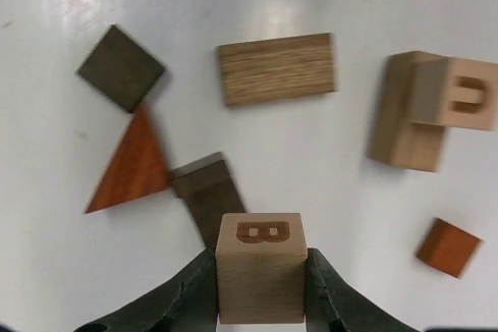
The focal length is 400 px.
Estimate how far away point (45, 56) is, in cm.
19.4
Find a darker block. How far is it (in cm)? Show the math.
Position in the image: (118, 66)
Edge pixels: (102, 93), (139, 46)
Size in pixels = √((139 − 102)² + (93 − 46)²) = 60 px
Real size ≈ 2.9 cm
Distance = focal length × real size ÷ size in pixels = 400 × 2.9 ÷ 60 = 19.3 cm
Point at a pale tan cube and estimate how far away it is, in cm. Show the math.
Position in the image: (261, 246)
Edge pixels: (261, 214), (261, 323)
Size in pixels = 323 − 214 = 109 px
Real size ≈ 3.8 cm
Distance = focal length × real size ÷ size in pixels = 400 × 3.8 ÷ 109 = 13.9 cm
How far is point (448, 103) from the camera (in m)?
0.18
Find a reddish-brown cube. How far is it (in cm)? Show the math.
Position in the image: (448, 246)
Edge pixels: (425, 236), (468, 260)
Size in pixels = √((468 − 425)² + (260 − 236)²) = 49 px
Real size ≈ 3.1 cm
Distance = focal length × real size ÷ size in pixels = 400 × 3.1 ÷ 49 = 25.3 cm
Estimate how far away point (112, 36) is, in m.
0.18
